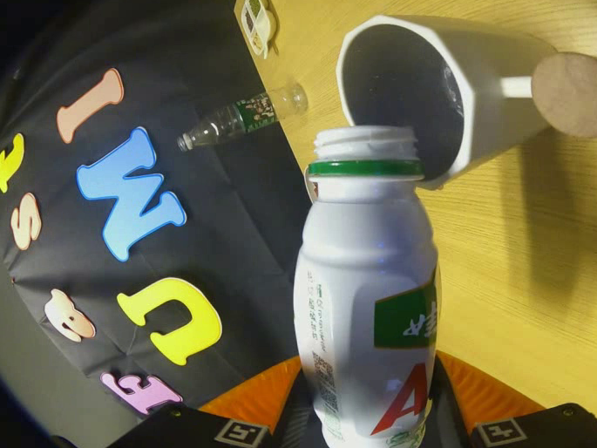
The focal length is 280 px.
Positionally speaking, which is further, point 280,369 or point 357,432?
point 280,369

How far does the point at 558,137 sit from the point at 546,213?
0.218ft

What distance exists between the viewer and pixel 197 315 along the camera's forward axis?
2.603 ft

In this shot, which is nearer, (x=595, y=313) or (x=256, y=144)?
(x=595, y=313)

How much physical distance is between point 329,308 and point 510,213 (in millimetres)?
180

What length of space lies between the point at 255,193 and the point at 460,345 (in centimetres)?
66.8

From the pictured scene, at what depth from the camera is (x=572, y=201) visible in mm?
113

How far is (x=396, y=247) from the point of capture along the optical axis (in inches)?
3.14

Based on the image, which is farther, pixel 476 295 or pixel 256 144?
pixel 256 144

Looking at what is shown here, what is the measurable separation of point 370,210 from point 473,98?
0.05 meters

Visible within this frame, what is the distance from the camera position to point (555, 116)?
4.0 centimetres

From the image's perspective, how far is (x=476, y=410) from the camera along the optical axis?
6.2 centimetres

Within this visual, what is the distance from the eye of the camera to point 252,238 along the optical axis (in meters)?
0.81

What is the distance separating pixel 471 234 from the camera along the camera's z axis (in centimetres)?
22.6

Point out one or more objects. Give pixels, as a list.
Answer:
- white cup [439,91]
- clear plastic bottle [242,118]
- round brown coaster [578,95]
- green neck ring [365,169]

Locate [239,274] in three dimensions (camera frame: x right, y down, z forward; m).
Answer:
(-0.182, 0.165, 0.815)

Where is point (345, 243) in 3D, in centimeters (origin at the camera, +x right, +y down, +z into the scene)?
(1.4, 0.7, 8.3)

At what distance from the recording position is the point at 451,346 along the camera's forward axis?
380mm
